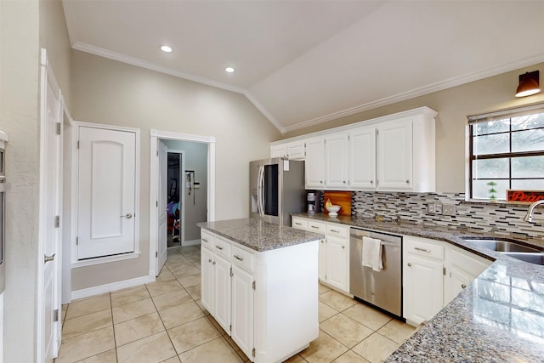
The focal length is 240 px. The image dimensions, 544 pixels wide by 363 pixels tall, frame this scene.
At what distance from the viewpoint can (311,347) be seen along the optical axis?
2.05 meters

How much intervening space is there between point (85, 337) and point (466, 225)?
395 centimetres

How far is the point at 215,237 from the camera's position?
7.50 ft

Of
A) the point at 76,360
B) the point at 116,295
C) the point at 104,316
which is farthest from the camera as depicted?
the point at 116,295

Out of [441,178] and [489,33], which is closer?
[489,33]

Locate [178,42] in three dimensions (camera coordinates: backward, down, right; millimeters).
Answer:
(-2959, -1724, -1158)

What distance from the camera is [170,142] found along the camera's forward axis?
16.4 ft

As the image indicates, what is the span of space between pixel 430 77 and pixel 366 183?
1.41 metres

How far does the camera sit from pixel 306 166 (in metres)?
3.94

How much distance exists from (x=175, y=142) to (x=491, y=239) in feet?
17.0

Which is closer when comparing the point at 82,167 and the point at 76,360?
the point at 76,360

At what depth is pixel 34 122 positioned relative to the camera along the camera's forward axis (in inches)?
50.8

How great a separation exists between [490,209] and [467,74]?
4.73ft

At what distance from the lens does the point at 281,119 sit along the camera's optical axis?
4.71 meters

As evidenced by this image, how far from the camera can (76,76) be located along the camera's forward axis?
116 inches

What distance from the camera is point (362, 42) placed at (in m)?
2.71

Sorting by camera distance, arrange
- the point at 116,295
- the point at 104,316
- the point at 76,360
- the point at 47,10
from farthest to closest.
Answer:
1. the point at 116,295
2. the point at 104,316
3. the point at 76,360
4. the point at 47,10

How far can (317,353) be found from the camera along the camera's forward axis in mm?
1984

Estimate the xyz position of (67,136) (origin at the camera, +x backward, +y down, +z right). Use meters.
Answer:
(-2.81, -0.53, -2.42)

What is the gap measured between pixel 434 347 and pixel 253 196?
146 inches

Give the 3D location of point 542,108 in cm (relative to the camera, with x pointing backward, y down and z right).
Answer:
(-220, -67, 250)

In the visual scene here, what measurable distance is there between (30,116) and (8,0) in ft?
1.95

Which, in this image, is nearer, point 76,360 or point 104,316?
point 76,360
